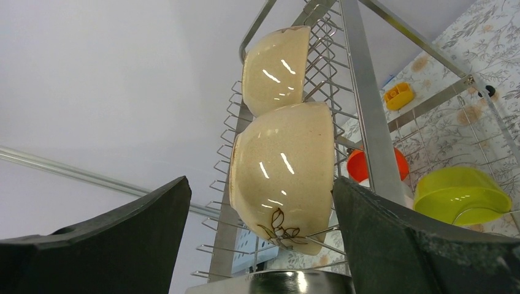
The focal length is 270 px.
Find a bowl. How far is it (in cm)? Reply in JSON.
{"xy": [280, 177], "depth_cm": 15.9}
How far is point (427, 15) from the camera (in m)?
0.595
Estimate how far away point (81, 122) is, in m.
0.773
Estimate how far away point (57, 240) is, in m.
0.062
